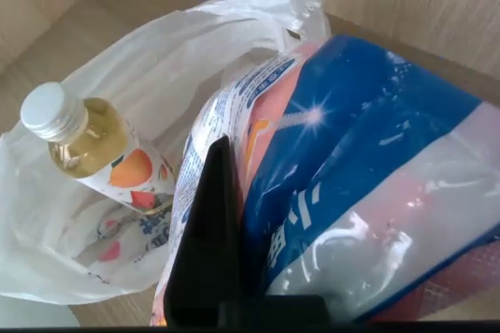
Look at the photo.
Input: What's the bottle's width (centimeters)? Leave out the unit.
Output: 6.0
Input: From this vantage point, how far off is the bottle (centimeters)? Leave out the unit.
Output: 23.4
